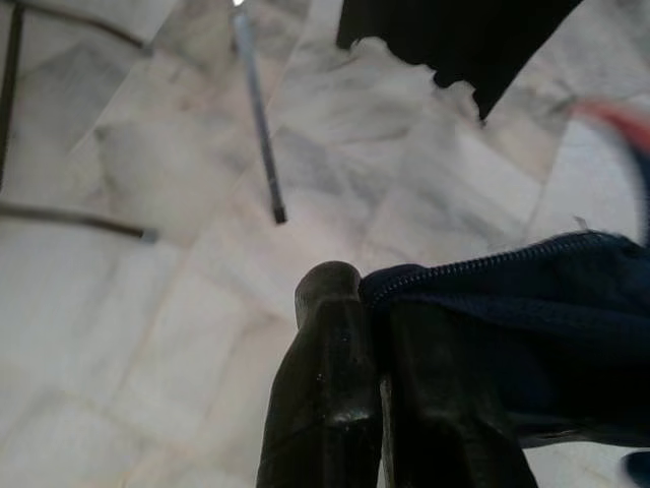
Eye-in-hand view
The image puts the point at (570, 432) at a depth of 11 cm.
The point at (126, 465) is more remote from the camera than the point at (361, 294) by 55 cm.
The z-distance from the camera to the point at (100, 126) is 84 cm.
